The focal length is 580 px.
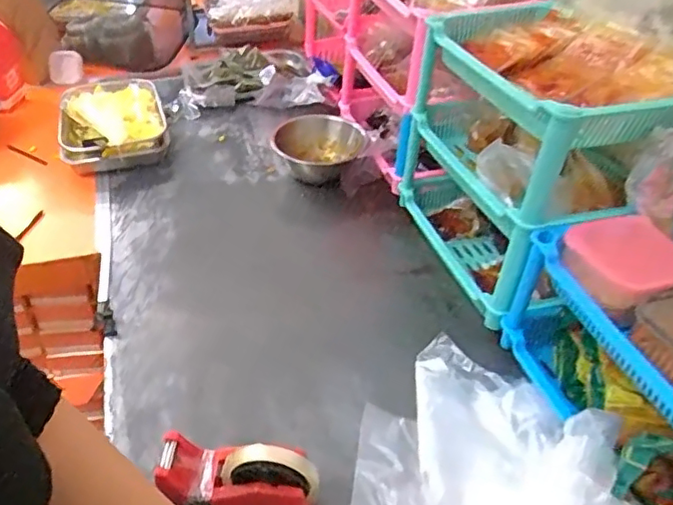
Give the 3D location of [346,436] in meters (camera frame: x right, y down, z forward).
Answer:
(0.005, 0.213, 0.703)

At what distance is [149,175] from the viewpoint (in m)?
1.090

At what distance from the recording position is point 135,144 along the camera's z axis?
109.8cm

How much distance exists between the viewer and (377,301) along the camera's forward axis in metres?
0.885

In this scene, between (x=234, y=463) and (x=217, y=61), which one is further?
(x=217, y=61)

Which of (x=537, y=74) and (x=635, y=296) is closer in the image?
(x=635, y=296)

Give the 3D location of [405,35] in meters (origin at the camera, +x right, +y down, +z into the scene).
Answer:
(0.110, -0.373, 1.017)

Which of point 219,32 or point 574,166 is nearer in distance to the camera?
point 574,166

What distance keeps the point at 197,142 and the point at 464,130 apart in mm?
571

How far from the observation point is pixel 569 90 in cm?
74.5

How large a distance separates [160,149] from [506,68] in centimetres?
67.0

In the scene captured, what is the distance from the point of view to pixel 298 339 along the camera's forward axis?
2.733 ft

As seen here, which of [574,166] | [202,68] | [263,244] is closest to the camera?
[574,166]

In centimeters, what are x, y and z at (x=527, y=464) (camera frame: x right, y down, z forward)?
(19.7, 22.8, 69.8)

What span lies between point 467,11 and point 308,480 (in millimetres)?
684

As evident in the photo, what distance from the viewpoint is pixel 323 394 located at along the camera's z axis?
2.455ft

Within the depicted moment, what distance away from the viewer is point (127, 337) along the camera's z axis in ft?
2.584

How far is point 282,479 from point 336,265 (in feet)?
1.435

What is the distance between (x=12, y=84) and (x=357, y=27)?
3.051 ft

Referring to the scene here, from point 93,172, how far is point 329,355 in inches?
25.54

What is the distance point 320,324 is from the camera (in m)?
0.861

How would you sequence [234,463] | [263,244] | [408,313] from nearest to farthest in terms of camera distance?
1. [234,463]
2. [408,313]
3. [263,244]

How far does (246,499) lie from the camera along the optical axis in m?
0.576
